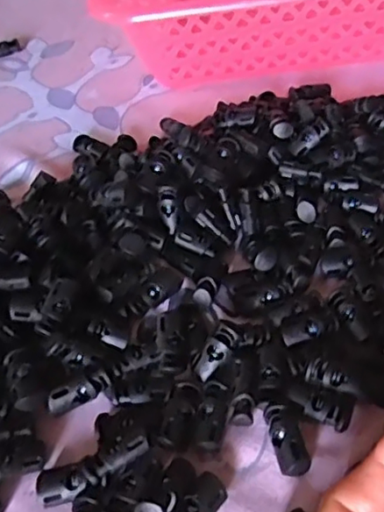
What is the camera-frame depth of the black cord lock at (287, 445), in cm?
24.1
